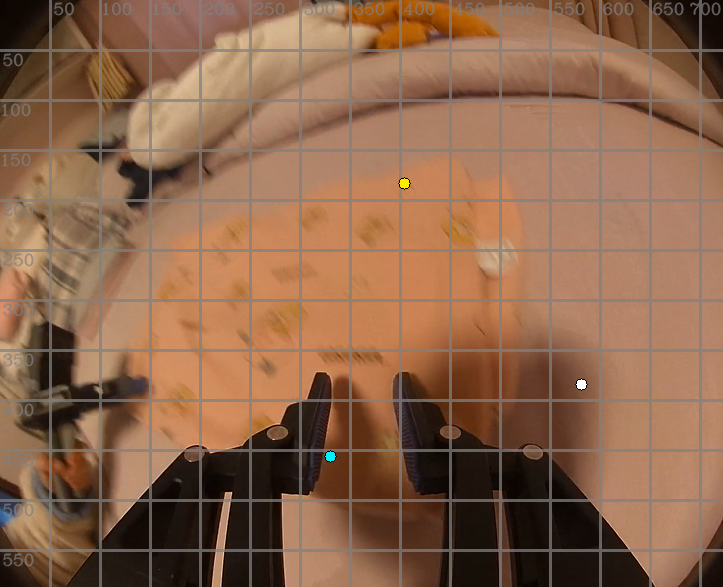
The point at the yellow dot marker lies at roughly 20 centimetres from the camera.
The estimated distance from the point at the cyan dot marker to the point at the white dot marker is 12 centimetres.
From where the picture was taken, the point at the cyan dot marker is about 12 centimetres away.
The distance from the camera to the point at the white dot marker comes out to 10 centimetres.
